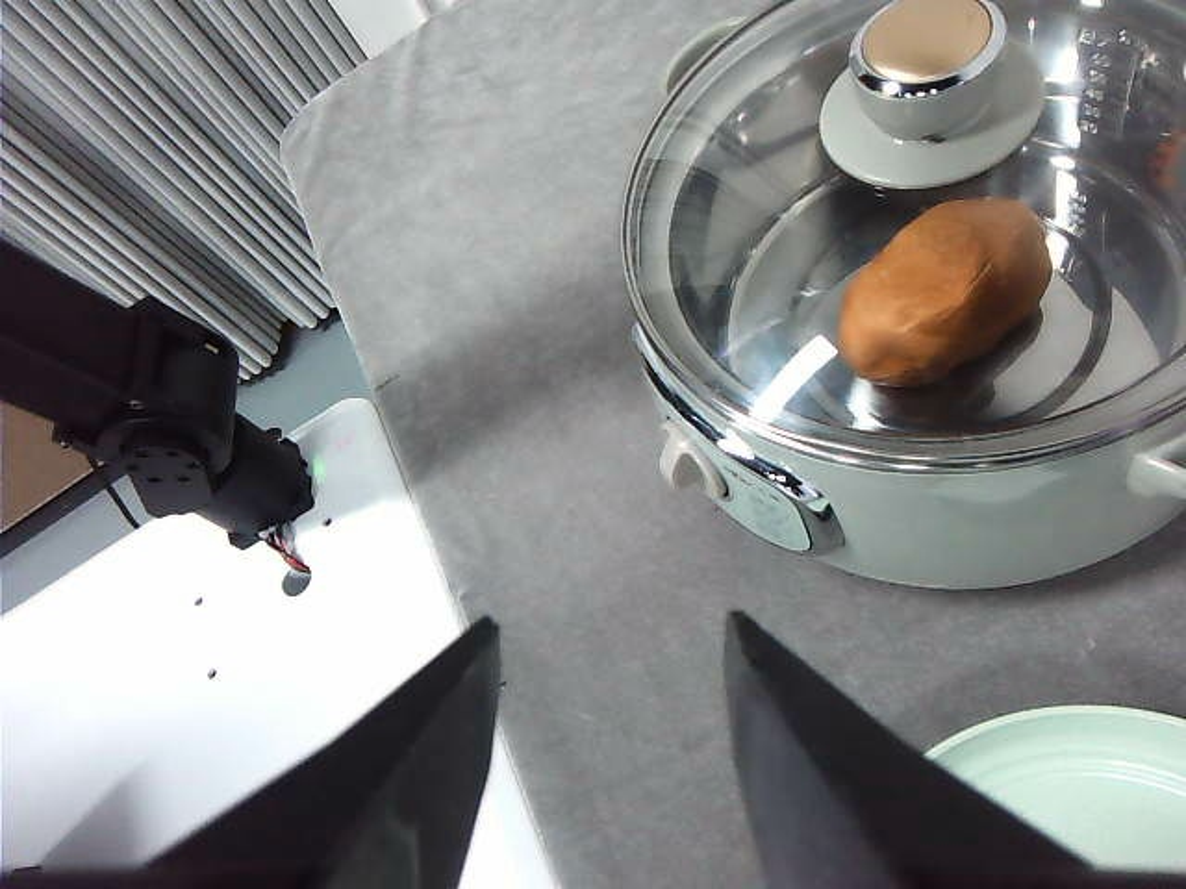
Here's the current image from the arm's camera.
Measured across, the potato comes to 60 millimeters.
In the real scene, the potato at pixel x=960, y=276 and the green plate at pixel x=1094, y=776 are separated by 194 millimeters, point to point.
